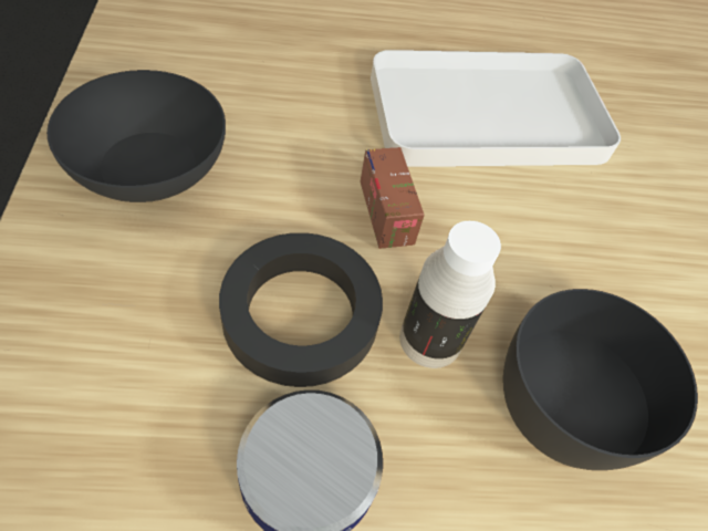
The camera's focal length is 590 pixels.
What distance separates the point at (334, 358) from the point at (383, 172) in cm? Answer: 16
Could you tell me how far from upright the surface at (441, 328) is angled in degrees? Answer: 0
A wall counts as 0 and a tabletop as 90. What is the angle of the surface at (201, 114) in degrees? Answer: 30
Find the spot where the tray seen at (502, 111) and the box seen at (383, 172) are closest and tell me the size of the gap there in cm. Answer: 2
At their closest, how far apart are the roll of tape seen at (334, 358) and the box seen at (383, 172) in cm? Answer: 3
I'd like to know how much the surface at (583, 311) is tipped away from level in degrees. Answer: 83
